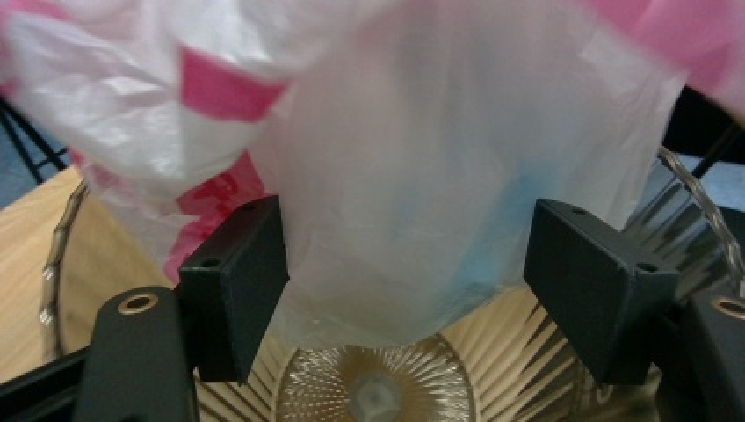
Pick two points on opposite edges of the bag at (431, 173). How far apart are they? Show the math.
Actual span ~ 16.7 cm
Edge pixels: (83, 173), (645, 173)
Span in the image = 645 - 83 = 562 px
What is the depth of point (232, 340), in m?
0.074
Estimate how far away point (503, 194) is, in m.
0.117
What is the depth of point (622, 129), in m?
0.107
